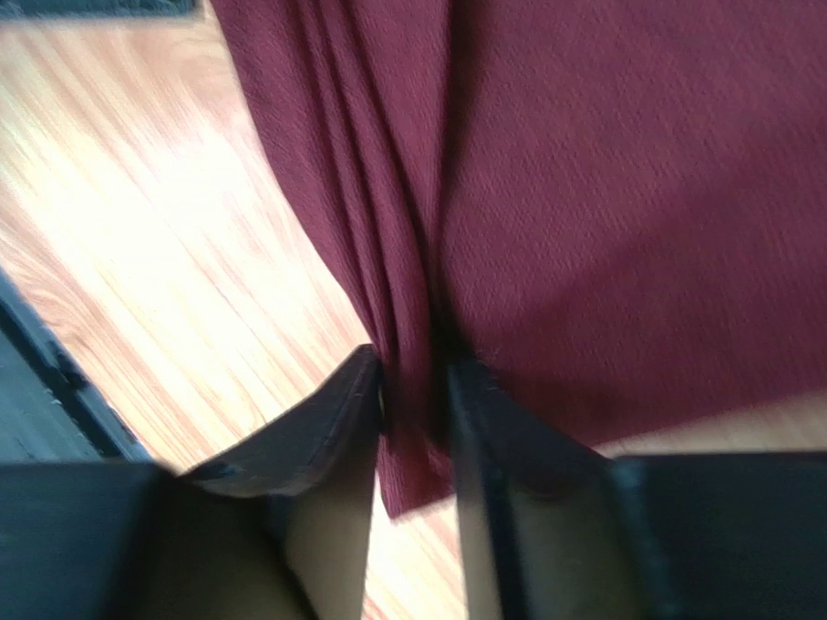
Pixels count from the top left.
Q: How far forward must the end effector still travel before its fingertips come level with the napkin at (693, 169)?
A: Roughly 0.7 centimeters.
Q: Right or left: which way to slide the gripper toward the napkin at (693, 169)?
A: Confirmed: right.
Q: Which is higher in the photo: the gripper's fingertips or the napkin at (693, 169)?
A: The napkin at (693, 169) is higher in the photo.
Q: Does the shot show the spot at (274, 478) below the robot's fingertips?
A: Yes.
